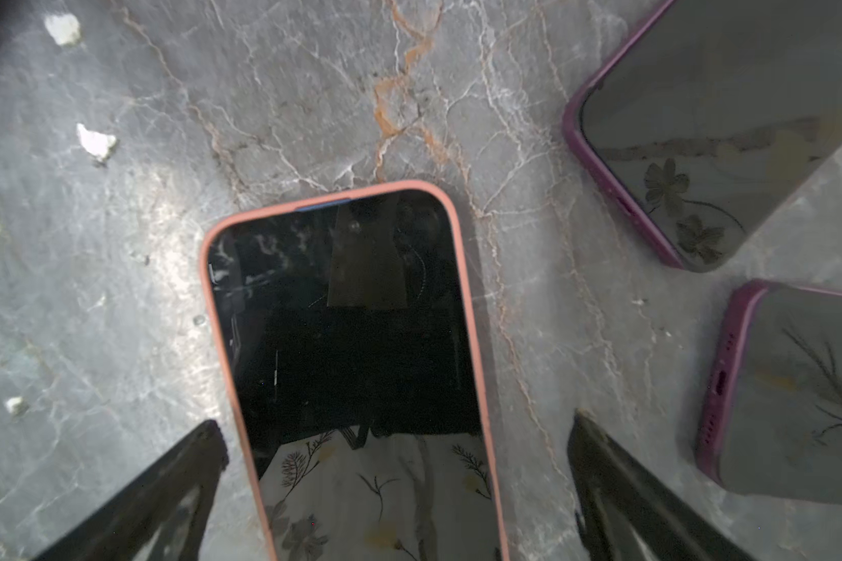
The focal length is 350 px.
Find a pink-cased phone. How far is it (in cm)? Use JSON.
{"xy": [351, 354], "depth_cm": 10.3}
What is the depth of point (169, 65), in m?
0.10
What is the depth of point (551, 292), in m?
0.12
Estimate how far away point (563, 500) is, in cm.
12.4
